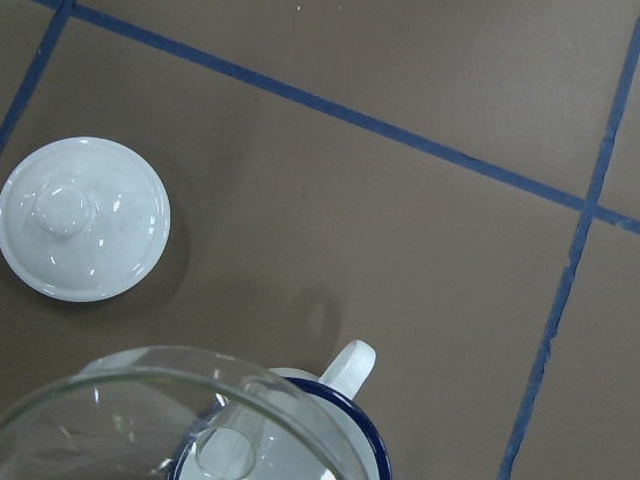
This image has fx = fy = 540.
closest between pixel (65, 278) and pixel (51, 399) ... pixel (51, 399)
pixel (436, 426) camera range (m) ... 0.364
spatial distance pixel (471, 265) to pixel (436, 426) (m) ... 0.114
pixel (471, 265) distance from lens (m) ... 0.378
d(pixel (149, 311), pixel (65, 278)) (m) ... 0.056
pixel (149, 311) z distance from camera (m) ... 0.361
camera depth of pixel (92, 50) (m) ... 0.379
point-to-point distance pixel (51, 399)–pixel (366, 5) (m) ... 0.327
